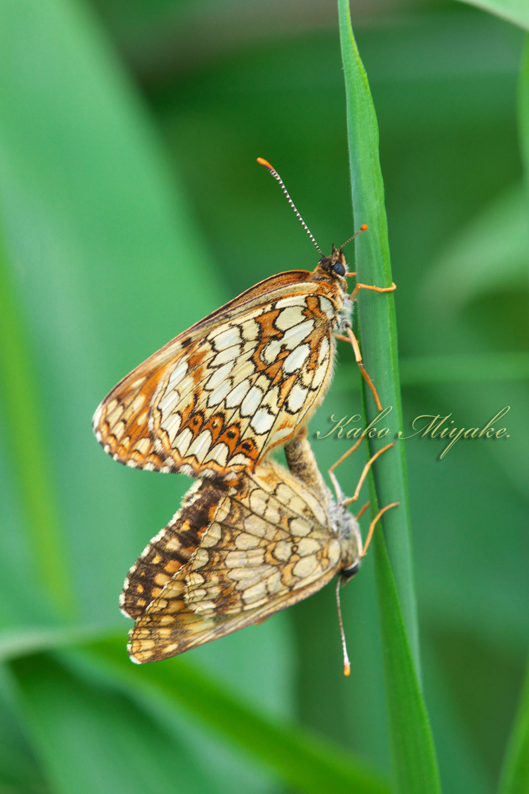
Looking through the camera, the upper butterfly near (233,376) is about 8cm away.
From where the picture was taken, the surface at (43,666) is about 9cm away.
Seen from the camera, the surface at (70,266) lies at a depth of 11cm.
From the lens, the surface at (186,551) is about 7cm away.
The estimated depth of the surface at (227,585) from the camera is 7cm.
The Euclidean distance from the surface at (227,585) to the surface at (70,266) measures 5cm.
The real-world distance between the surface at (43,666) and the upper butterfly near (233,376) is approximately 3cm.
